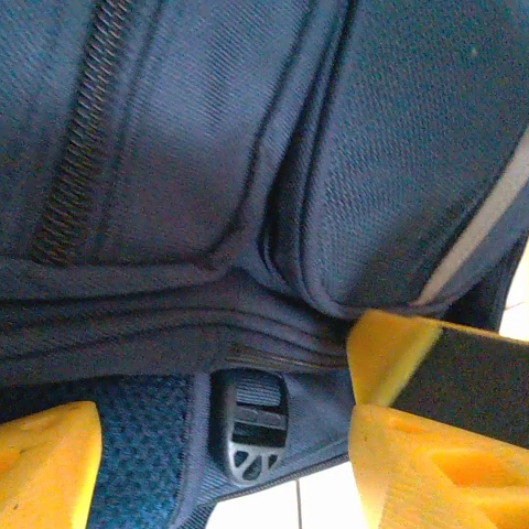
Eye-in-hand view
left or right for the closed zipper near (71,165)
Left

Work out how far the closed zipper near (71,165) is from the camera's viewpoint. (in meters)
0.069 m

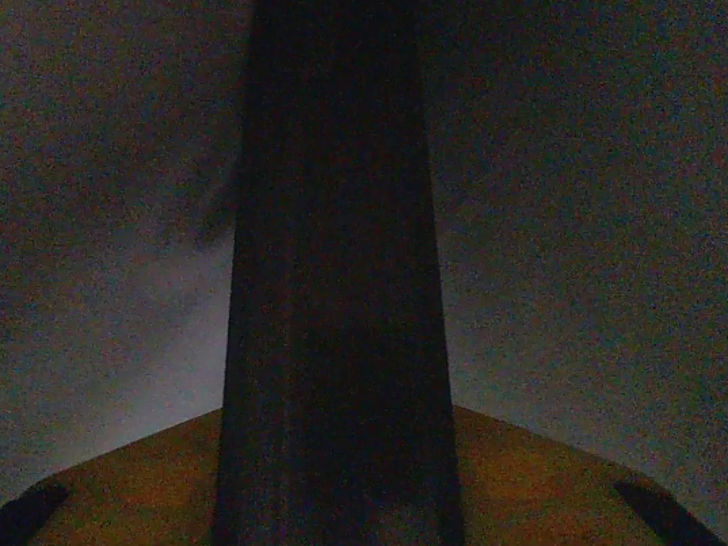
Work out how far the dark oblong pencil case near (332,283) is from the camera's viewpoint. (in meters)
0.070 m

